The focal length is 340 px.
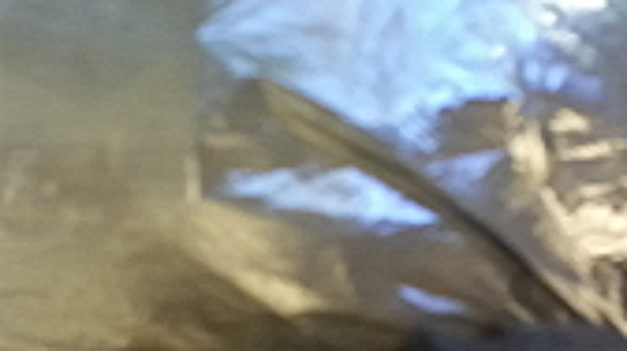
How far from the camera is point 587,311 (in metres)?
0.245

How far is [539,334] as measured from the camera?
0.224 metres

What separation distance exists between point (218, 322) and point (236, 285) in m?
0.025

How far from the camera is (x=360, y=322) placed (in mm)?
219

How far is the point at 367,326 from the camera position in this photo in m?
0.220

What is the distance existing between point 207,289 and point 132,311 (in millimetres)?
43

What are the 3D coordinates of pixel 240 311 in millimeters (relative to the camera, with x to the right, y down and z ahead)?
(-44, 83, 207)

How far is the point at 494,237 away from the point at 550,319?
0.236ft

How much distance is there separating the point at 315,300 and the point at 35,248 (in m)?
0.163

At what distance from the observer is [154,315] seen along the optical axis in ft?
0.653

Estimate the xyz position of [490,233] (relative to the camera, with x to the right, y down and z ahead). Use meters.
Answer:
(0.123, 0.040, 0.234)

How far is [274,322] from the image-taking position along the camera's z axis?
210 millimetres

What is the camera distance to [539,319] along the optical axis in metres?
0.237

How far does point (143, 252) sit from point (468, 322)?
21.7 centimetres

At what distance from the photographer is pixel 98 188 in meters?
0.197

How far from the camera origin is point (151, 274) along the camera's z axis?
199 millimetres

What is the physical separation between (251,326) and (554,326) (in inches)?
8.09

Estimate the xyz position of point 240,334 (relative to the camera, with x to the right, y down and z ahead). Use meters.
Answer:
(-0.044, 0.097, 0.207)
